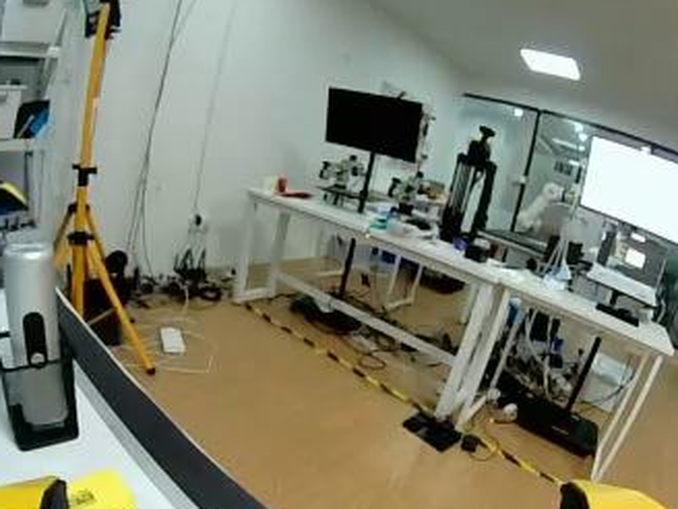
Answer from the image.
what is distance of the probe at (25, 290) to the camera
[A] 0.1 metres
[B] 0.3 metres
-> [B]
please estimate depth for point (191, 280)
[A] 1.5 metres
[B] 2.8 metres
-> [B]
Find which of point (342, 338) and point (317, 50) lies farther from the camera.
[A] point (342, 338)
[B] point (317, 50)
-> [B]
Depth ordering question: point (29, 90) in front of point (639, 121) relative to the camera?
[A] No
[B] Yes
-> [B]
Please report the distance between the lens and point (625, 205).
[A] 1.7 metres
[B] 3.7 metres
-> [A]
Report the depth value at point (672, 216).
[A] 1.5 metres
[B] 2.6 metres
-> [A]
